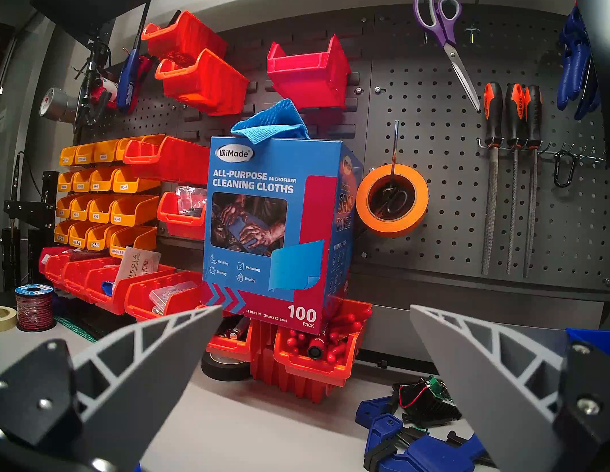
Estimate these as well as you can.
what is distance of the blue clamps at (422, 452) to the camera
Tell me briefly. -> Somewhere near 11.4 inches.
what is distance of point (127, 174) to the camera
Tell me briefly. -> Somewhere near 25.3 inches.
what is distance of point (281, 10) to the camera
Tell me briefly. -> Somewhere near 26.3 inches.
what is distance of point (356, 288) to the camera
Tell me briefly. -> Somewhere near 21.3 inches.
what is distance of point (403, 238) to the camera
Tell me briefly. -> Somewhere near 18.6 inches.
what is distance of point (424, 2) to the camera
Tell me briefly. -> Somewhere near 14.4 inches.
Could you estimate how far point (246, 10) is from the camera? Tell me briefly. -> Close to 27.8 inches.
